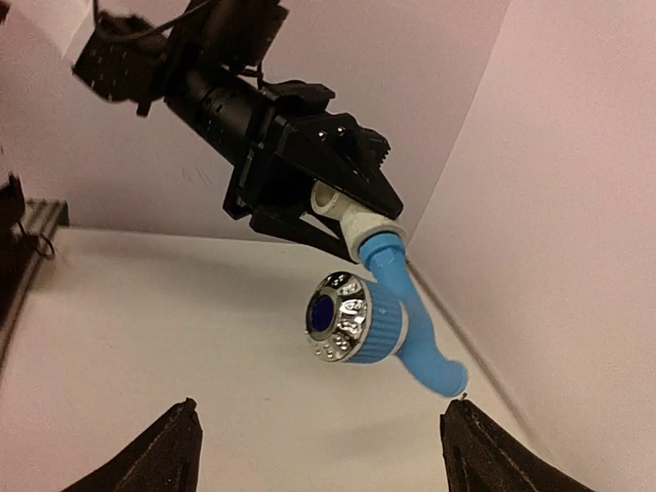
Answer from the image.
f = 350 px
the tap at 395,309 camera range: 16.3 cm
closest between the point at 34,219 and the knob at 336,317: the knob at 336,317
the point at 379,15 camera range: 51.2 cm
